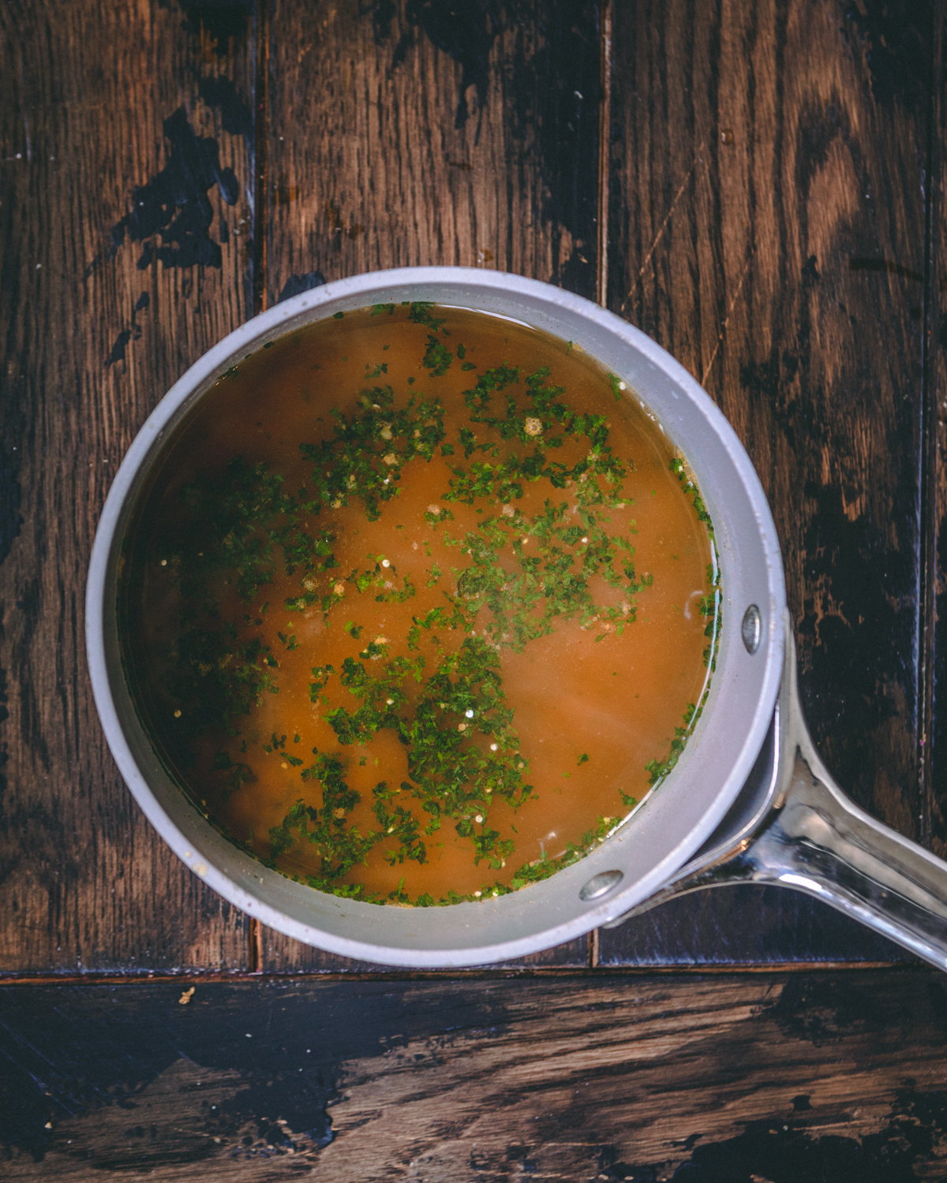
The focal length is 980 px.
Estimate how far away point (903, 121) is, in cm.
34.4
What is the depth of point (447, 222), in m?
0.327
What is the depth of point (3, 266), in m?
0.327
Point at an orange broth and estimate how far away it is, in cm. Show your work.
Position in the image: (390, 594)
Edge pixels: (366, 897), (475, 315)
Span in the image = √((475 − 366)² + (897 − 315)²) = 592 px
Real span ≈ 18.2 cm
Distance from the camera = focal length × real span ÷ span in the image = 980 × 18.2 ÷ 592 = 30.1 cm
